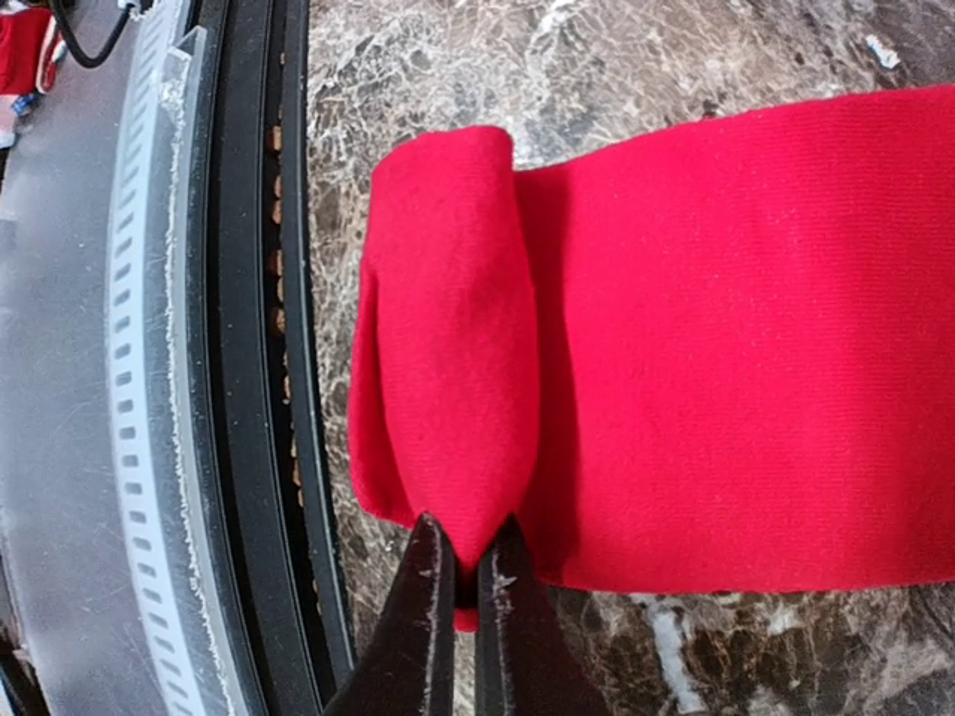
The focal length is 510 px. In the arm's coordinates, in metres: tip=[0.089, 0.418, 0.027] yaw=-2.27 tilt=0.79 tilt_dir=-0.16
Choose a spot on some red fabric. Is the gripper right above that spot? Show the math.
Red fabric: at (667, 346)
Spot straight below the gripper: (510, 517)
Gap right in the image: about 0.030 m
Gap up in the image: about 0.032 m
Image right, in the arm's axes = (cos(yaw), sin(yaw)) = (cos(-2.27), sin(-2.27)) = (-0.644, -0.765)
Image up, in the arm's axes = (-sin(yaw), cos(yaw)) = (0.765, -0.644)
Move = gap right * image right + gap up * image up = 0.030 * (-0.644, -0.765) + 0.032 * (0.765, -0.644) = (0.005, -0.044) m
Target = tip + move = (0.089, 0.418) + (0.005, -0.044) = (0.094, 0.374) m
Distance to move = sqrt(0.005^2 + (-0.044)^2) = 0.044 m
Lined up (within 0.02 m)? 0.044 >= 0.02, so no
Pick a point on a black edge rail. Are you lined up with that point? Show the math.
Black edge rail: at (300, 319)
Spot straight below the gripper: (510, 517)
Gap right in the image: about -0.058 m
Gap up in the image: about 0.041 m
Image right, in the arm's axes = (cos(yaw), sin(yaw)) = (cos(-2.27), sin(-2.27)) = (-0.644, -0.765)
Image up, in the arm's axes = (-sin(yaw), cos(yaw)) = (0.765, -0.644)
Move = gap right * image right + gap up * image up = -0.058 * (-0.644, -0.765) + 0.041 * (0.765, -0.644) = (0.069, 0.018) m
Target = tip + move = (0.089, 0.418) + (0.069, 0.018) = (0.158, 0.436) m
Distance to move = sqrt(0.069^2 + 0.018^2) = 0.071 m
Lined up (within 0.02 m)? 0.071 >= 0.02, so no
